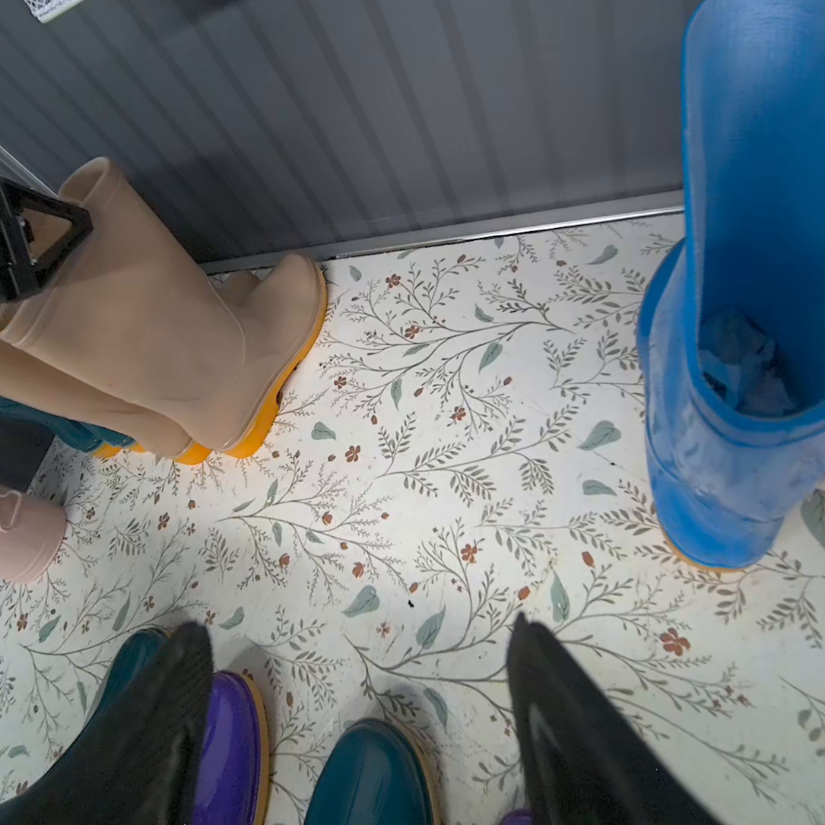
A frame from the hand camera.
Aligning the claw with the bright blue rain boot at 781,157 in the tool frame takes 165 mm right and 64 mm up.
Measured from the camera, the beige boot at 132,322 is 407 mm away.
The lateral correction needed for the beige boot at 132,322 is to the left.
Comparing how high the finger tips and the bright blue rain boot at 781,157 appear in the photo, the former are lower.
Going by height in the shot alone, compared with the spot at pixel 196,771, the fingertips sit higher.
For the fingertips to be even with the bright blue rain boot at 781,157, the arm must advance 156 mm.
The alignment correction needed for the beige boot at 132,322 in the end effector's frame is 188 mm left and 69 mm down.
